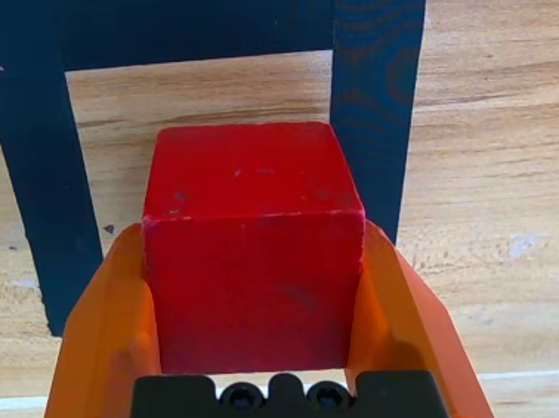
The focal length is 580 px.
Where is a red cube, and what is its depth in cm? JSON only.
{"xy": [252, 217], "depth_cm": 10.3}
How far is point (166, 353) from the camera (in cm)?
12.1
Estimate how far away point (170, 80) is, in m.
0.137
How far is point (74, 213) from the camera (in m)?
0.156
